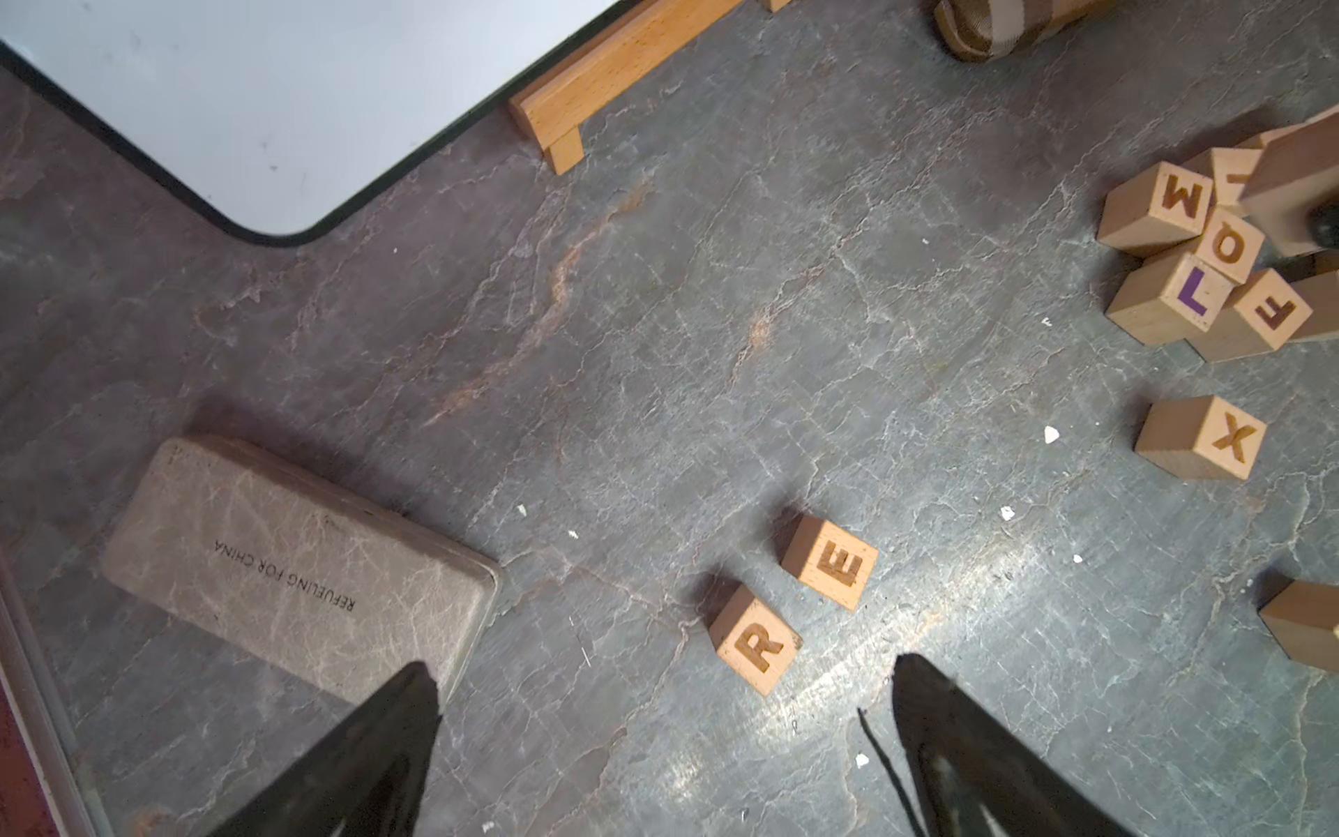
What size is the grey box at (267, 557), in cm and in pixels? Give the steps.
Physical size ≈ 16.4 cm
Edge pixels: (134, 494), (469, 653)
Apparent size = √((469 - 134)² + (653 - 494)²) = 371 px
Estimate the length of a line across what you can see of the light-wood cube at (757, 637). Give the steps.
Physical size ≈ 3.0 cm
Edge pixels: (731, 667), (777, 615)
Apparent size = √((777 - 731)² + (667 - 615)²) = 69 px
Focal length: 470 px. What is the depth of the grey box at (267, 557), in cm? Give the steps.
Distance = focal length · physical size / apparent size = 470 · 16.4 / 371 = 20.8 cm
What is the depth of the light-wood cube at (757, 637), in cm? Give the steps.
Distance = focal length · physical size / apparent size = 470 · 3.0 / 69 = 20.4 cm
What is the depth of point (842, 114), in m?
0.277
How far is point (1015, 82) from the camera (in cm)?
28.3
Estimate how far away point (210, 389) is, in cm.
25.0
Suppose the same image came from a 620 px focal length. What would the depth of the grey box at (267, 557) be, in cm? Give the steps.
Distance = focal length · physical size / apparent size = 620 · 16.4 / 371 = 27.4 cm
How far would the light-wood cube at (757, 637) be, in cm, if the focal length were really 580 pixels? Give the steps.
Distance = focal length · physical size / apparent size = 580 · 3.0 / 69 = 25.2 cm
